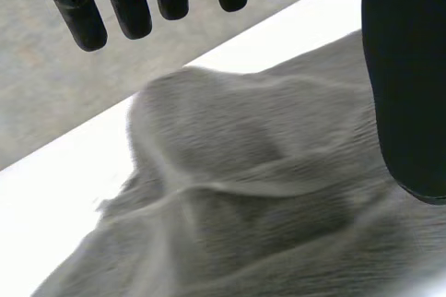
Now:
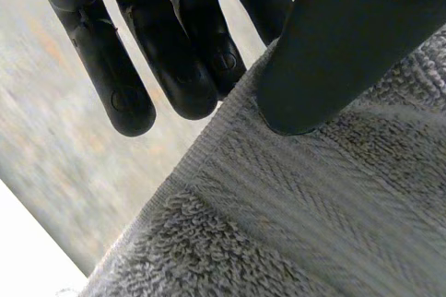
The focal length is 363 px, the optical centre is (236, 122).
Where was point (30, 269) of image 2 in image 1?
out of view
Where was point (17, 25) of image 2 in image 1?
out of view
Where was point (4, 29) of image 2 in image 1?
out of view
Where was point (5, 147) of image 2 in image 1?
out of view
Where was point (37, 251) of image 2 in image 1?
out of view
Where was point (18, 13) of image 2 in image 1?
out of view
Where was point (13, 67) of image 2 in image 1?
out of view
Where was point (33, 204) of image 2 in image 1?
out of view
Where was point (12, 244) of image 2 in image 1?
out of view
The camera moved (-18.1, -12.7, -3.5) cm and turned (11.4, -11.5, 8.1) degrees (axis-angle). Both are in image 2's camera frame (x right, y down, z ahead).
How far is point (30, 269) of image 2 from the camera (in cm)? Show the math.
Same point in image 1: out of view, so can't triangulate
Estimated depth ≈ 66.1 cm
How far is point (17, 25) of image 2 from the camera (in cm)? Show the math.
Same point in image 1: out of view, so can't triangulate
Estimated depth ≈ 66.0 cm
